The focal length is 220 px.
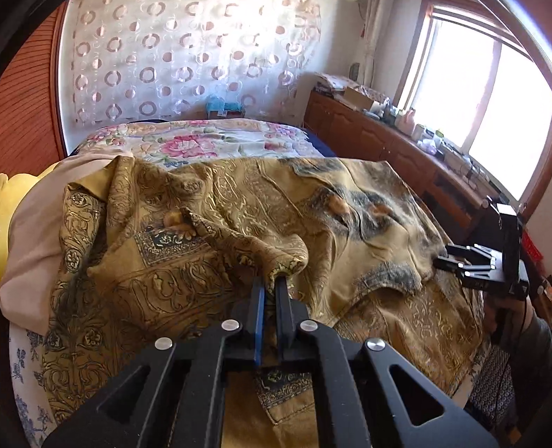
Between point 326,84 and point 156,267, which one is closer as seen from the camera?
point 156,267

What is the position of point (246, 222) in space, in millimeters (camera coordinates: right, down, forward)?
(-28, -1, 208)

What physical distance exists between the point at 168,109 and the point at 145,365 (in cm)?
184.7

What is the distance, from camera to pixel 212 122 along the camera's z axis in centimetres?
107.1

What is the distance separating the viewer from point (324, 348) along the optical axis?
6.2cm

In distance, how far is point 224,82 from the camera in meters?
1.445

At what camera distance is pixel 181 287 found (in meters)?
0.119

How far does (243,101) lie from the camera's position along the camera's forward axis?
1.600 meters

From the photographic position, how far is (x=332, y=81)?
4.837 feet

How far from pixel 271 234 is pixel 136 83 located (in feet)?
5.784

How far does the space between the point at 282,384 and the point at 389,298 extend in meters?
0.133

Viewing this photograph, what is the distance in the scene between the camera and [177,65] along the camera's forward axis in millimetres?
1179

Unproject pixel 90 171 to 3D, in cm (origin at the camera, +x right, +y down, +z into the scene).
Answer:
(-19.6, -5.8, 16.1)

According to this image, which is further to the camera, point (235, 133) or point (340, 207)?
point (235, 133)

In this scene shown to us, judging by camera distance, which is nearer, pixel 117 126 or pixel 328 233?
pixel 328 233

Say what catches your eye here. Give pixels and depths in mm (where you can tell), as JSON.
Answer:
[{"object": "mustard-gold garment", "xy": [212, 220]}, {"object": "floral bedspread", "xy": [205, 139], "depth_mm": 914}, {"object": "pinkish cloth", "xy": [30, 241]}, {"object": "circle-patterned curtain", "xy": [177, 59], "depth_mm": 1141}]

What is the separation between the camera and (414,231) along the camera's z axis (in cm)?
27.0

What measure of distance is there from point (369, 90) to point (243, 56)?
1.057 metres
